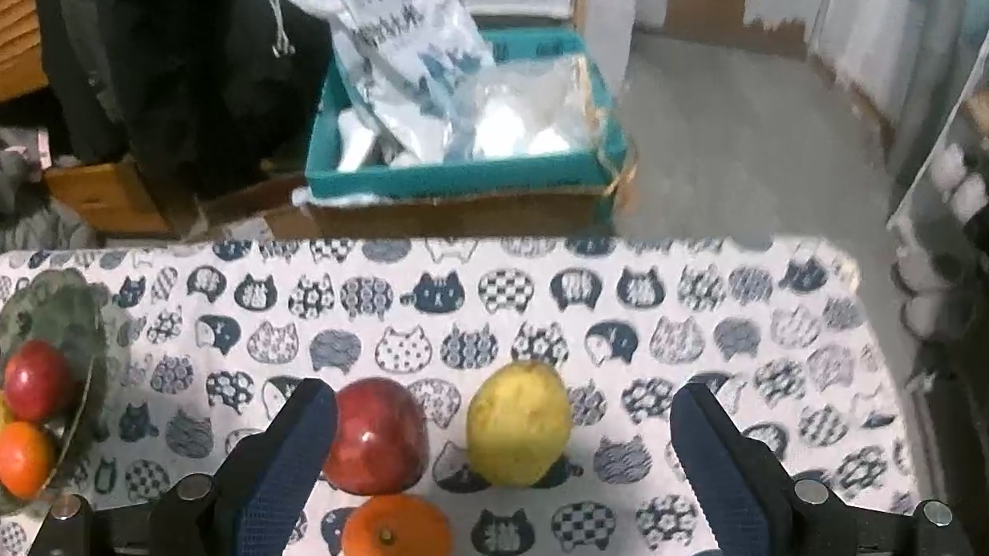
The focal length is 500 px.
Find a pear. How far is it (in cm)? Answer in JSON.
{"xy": [517, 415], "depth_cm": 27.1}
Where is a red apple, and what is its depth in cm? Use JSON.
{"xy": [379, 444], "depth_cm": 25.8}
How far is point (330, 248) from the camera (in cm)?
38.8
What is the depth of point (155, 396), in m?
0.295
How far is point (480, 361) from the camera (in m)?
0.350
